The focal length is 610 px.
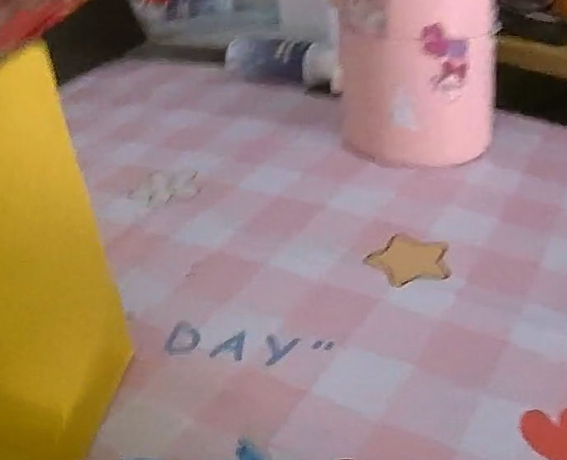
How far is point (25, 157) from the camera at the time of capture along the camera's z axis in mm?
149

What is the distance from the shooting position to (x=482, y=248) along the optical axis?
25.5cm

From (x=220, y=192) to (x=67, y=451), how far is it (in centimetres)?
17.2

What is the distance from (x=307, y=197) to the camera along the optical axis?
30.2cm

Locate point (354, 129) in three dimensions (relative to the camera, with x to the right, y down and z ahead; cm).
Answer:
(3.9, -5.5, 33.0)

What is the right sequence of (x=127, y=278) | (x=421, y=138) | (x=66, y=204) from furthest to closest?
(x=421, y=138) → (x=127, y=278) → (x=66, y=204)

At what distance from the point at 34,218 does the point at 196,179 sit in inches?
6.95

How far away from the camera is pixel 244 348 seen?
216mm

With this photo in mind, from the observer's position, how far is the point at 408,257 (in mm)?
255

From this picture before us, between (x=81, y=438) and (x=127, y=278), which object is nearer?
(x=81, y=438)

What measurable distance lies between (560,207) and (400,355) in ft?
0.43

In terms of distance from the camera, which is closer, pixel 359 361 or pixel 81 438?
pixel 81 438

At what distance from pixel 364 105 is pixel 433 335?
0.479 ft

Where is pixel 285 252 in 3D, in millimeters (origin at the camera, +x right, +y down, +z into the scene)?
(1, 10, 263)

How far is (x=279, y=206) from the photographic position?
29.7 cm

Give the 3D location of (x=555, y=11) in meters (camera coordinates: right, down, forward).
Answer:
(0.194, -0.161, 0.387)

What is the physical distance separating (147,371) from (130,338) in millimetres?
21

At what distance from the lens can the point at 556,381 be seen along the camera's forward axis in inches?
7.46

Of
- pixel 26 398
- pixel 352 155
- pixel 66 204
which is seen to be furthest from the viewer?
pixel 352 155

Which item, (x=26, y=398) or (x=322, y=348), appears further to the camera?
(x=322, y=348)

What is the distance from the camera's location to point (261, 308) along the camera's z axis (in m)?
0.23

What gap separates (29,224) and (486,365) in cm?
15.2

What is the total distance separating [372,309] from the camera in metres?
0.23
